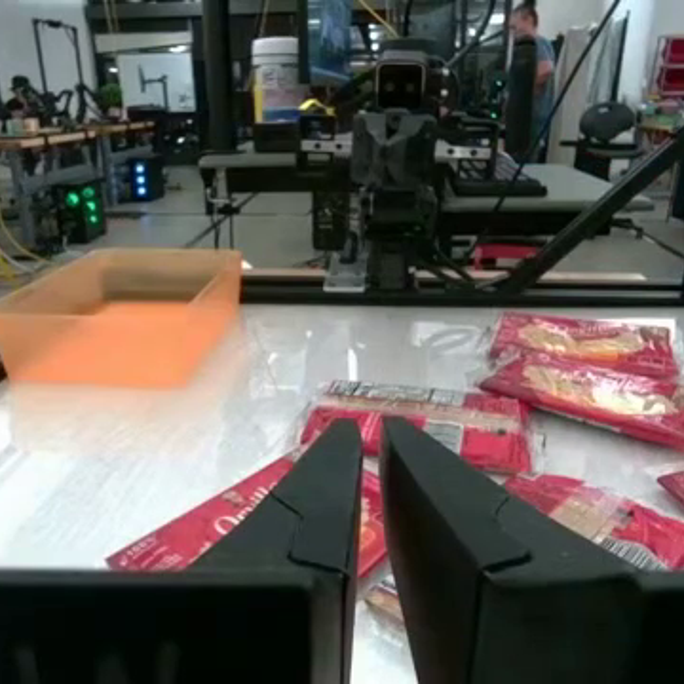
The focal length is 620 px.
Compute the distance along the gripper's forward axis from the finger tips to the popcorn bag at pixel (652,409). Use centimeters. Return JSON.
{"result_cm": 32.2}
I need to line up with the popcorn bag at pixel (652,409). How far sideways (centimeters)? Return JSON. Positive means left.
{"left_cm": -24.5}
